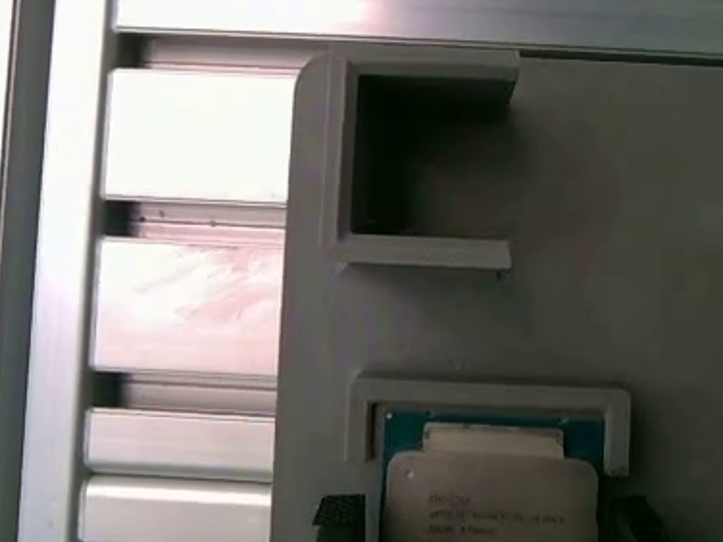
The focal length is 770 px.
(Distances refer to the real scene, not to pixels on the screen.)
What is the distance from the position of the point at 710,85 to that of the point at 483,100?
2.21 inches

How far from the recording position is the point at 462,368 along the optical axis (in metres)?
0.169

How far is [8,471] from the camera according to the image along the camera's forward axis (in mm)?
189

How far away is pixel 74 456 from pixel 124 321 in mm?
33

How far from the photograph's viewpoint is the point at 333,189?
132 millimetres

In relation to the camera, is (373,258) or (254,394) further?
(254,394)

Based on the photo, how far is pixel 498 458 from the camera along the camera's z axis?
0.152 m

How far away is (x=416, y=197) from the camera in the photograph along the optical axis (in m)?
0.170

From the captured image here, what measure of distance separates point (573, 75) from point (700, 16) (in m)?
0.035

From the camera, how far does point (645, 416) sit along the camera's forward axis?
164mm

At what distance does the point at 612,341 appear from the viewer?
165 millimetres

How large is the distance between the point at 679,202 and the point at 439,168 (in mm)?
54

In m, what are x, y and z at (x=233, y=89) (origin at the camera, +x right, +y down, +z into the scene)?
(-0.030, -0.043, 0.181)

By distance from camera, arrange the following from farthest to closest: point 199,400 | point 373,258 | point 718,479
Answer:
point 199,400, point 718,479, point 373,258

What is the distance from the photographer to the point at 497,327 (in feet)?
0.551

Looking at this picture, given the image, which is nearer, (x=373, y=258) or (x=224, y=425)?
(x=373, y=258)

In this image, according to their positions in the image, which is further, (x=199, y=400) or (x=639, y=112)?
(x=199, y=400)

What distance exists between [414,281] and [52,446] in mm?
93

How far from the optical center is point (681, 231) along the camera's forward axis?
0.163 m

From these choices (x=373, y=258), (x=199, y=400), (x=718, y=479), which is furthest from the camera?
(x=199, y=400)

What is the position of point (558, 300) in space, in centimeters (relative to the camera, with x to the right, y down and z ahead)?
(4.4, 0.7, 16.6)

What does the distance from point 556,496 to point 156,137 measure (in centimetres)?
12.0

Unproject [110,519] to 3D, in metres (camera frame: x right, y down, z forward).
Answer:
(-0.057, 0.057, 0.186)
